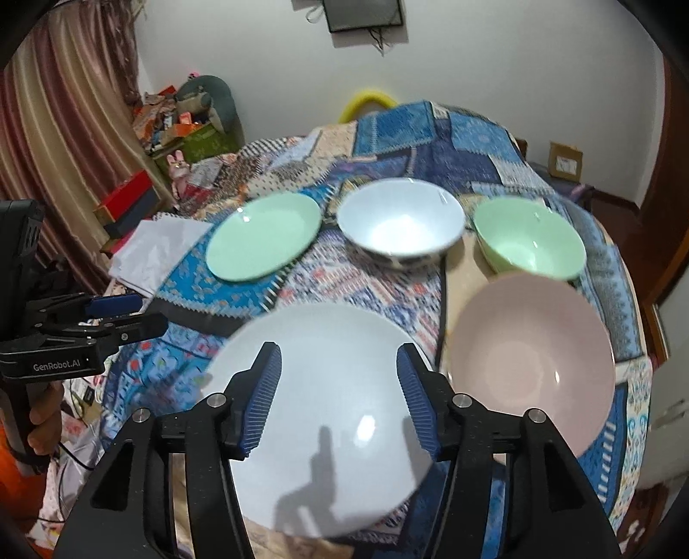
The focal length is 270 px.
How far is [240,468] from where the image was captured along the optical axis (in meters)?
0.17

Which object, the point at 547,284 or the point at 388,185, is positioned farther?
the point at 388,185

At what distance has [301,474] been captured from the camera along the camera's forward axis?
159 millimetres

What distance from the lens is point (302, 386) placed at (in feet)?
0.69

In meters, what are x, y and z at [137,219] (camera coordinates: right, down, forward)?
(-0.854, -0.281, 0.879)

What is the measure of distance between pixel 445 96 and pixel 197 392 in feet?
5.39

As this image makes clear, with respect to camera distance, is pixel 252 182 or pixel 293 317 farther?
pixel 252 182

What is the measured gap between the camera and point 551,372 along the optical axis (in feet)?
0.55

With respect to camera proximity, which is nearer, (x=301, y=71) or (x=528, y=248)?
(x=528, y=248)

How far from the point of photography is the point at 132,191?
2.728 ft

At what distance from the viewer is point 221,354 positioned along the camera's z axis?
0.22m

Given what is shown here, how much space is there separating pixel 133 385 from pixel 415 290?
0.36 m

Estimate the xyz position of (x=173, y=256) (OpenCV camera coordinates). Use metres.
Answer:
(-0.481, -0.086, 0.674)

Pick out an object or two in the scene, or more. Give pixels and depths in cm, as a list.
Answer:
- white plate [327,387]: 20.5 cm
- mint green plate [265,234]: 38.7 cm
- pink bowl [532,361]: 18.2 cm
- green bowl [527,240]: 27.5 cm
- white patterned bowl [400,221]: 33.1 cm

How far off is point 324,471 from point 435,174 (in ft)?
1.67

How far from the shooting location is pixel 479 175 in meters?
0.44

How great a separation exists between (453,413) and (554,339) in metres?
0.19

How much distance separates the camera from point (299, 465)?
166 mm
